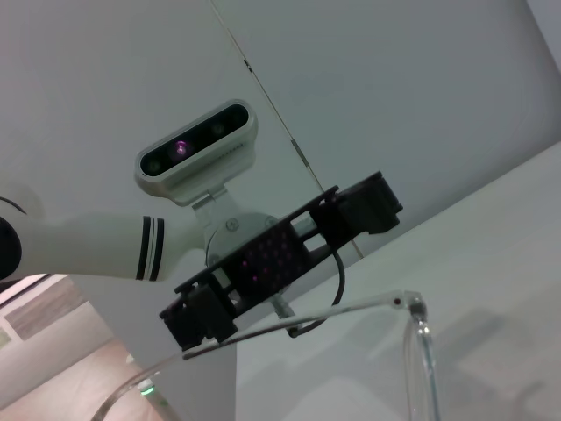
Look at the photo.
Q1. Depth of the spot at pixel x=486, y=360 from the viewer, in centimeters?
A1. 45.9

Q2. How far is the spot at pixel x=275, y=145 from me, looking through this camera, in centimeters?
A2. 69.7

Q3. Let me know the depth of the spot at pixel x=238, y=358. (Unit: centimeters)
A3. 70.8

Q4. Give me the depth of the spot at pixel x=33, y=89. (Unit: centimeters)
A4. 63.8

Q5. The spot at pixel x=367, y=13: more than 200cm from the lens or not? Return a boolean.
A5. false

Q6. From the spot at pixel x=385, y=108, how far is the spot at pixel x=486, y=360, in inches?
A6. 14.2

